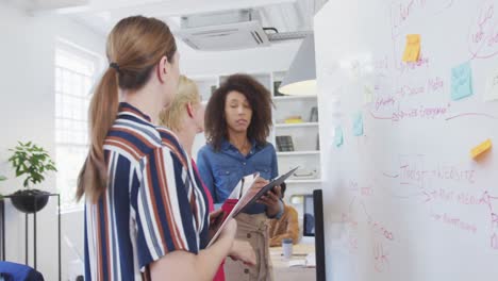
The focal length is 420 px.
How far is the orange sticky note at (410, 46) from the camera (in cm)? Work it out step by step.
Edge pixels: (413, 33), (409, 62)
Physical span: about 6.9 cm
Apparent span = sqrt((413 - 409)^2 + (62 - 33)^2) = 29 px
Distance from the camera = focal length * physical span / apparent span = 420 * 6.9 / 29 = 99.9 cm
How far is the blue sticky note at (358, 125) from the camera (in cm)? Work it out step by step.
Edge pixels: (358, 111), (358, 136)
Physical span: about 7.6 cm
Apparent span = 136 - 111 = 25 px
Distance from the camera = focal length * physical span / apparent span = 420 * 7.6 / 25 = 127.7 cm
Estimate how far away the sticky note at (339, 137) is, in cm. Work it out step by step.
Edge pixels: (338, 125), (339, 147)
Physical span: about 7.5 cm
Apparent span = sqrt((339 - 338)^2 + (147 - 125)^2) = 22 px
Distance from the camera = focal length * physical span / apparent span = 420 * 7.5 / 22 = 143.2 cm
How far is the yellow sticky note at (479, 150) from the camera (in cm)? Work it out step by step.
Edge pixels: (470, 155), (491, 141)
Physical span: about 4.8 cm
Apparent span = sqrt((491 - 470)^2 + (155 - 141)^2) = 25 px
Distance from the camera = focal length * physical span / apparent span = 420 * 4.8 / 25 = 80.6 cm
